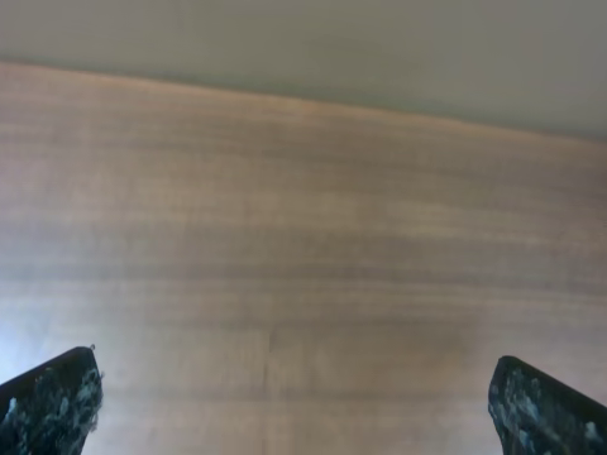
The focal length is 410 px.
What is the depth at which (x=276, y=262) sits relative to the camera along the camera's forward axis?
0.362 meters

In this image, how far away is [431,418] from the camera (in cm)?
31.2

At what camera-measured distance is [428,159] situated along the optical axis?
1.542 feet

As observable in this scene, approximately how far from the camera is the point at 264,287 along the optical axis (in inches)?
13.64

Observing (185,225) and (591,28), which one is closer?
(185,225)

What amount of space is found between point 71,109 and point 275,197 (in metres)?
0.230

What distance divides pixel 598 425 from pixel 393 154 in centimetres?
42.0

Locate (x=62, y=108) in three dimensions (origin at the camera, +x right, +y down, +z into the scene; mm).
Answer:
(-247, -122, 415)

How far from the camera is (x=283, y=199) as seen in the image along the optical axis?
0.402 m

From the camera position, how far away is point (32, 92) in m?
0.418

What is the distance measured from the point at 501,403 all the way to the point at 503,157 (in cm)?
46.9

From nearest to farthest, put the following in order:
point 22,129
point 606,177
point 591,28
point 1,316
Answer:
point 1,316 < point 22,129 < point 591,28 < point 606,177

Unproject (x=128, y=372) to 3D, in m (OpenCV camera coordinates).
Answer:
(-0.125, 0.104, 0.291)

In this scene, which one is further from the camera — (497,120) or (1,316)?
(497,120)

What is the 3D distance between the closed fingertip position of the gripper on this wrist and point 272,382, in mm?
226

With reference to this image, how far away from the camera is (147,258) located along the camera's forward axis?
0.342 m

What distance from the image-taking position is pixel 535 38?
17.45 inches

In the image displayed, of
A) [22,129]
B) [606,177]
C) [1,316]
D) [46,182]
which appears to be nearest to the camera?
[1,316]

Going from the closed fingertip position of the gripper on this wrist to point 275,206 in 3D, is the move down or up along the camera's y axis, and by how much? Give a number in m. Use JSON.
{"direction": "up", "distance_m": 0.054}

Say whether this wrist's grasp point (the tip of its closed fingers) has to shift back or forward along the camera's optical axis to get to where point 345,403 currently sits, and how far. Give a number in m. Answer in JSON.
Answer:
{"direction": "forward", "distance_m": 0.211}

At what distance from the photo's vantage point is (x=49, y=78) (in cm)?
43.4

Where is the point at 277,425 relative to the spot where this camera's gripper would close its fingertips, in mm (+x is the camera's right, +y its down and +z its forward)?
(-17, 107, 194)

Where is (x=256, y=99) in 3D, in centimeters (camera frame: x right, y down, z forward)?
(-5.5, -14.8, 47.3)

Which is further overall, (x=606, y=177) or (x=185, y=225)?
(x=606, y=177)

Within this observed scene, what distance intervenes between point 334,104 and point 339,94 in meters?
0.015

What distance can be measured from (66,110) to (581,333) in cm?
54.6

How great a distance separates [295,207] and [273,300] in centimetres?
9.9
